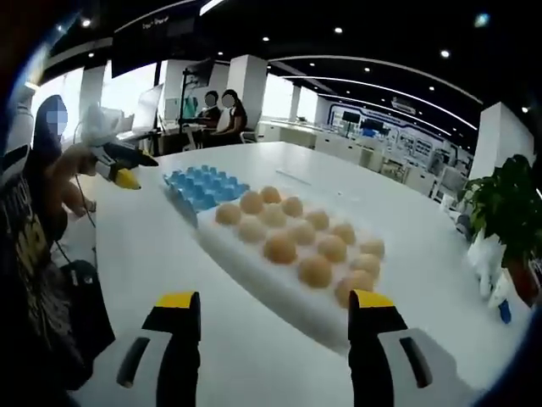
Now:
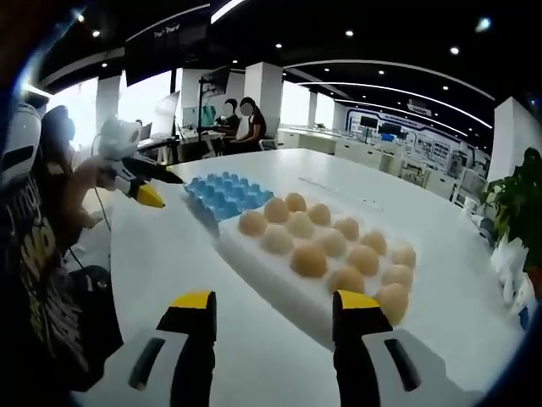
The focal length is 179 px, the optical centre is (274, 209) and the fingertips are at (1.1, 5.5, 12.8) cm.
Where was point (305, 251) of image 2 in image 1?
[276, 240]
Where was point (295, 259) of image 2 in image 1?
[266, 248]
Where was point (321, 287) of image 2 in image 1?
[291, 273]
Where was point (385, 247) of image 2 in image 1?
[354, 237]
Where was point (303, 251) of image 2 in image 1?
[275, 240]
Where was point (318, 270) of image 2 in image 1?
[288, 258]
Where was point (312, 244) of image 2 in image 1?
[284, 234]
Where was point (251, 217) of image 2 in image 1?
[227, 208]
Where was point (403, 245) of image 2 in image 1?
[373, 236]
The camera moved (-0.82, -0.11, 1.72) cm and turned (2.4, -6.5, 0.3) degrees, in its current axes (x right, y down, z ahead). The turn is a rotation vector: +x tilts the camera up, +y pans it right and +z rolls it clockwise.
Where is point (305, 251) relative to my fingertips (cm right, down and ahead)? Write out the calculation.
Same point in image 1: (276, 240)
Lens distortion: small
With the camera's turn undone = (276, 240) rotated by (-2.4, 6.5, -0.3) degrees = (297, 248)
Parallax in x = 297 - 305 = -8 px, too small to triangulate
Depth ≈ 19.7 cm
Right of the camera ≈ 3.5 cm
Down from the camera ≈ 4.8 cm
Offset = (right, down, depth) - fingertips = (3.5, 4.8, 19.7) - (1.1, 5.5, 12.8) = (2.4, -0.7, 6.9) cm
Between the fingers? no
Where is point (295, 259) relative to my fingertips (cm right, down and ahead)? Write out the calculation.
Same point in image 1: (266, 248)
Lens distortion: small
With the camera's turn undone = (266, 248) rotated by (-2.4, 6.5, -0.3) degrees = (287, 256)
Parallax in x = 287 - 295 = -8 px, too small to triangulate
Depth ≈ 19.7 cm
Right of the camera ≈ 2.4 cm
Down from the camera ≈ 5.7 cm
Offset = (right, down, depth) - fingertips = (2.4, 5.7, 19.7) - (1.1, 5.5, 12.8) = (1.3, 0.2, 6.9) cm
Between the fingers? no
